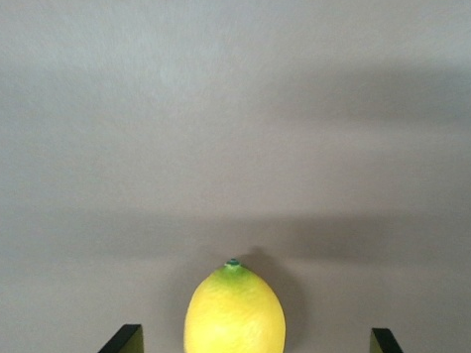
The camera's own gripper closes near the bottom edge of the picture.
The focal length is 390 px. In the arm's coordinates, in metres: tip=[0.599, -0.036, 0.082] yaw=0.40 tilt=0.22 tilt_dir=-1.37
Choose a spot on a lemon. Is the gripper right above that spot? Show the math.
Lemon: pixel (234, 331)
Spot straight below the gripper: (264, 300)
Offset right in the picture ≈ -0.014 m
Offset up in the picture ≈ -0.009 m
Picture right, in the arm's axes = (cos(yaw), sin(yaw)) = (cos(0.40), sin(0.40)) = (0.921, 0.389)
Picture up, in the arm's axes = (-sin(yaw), cos(yaw)) = (-0.389, 0.921)
Move = offset right * picture right + offset up * picture up = -0.014 * (0.921, 0.389) + (-0.009) * (-0.389, 0.921) = (-0.009, -0.014) m
Target = tip + move = (0.599, -0.036) + (-0.009, -0.014) = (0.590, -0.050) m
Distance to move = sqrt((-0.009)^2 + (-0.014)^2) = 0.017 m
Lined up (within 0.02 m)? 0.017 < 0.02, so yes
